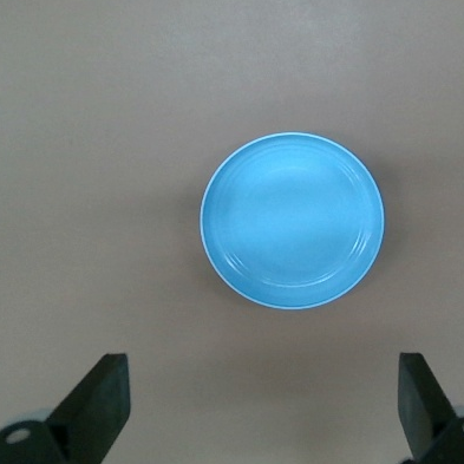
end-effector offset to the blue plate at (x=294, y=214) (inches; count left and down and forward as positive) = [+0, +0, +14]
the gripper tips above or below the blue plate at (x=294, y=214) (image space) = below
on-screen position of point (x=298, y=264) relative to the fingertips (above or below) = above
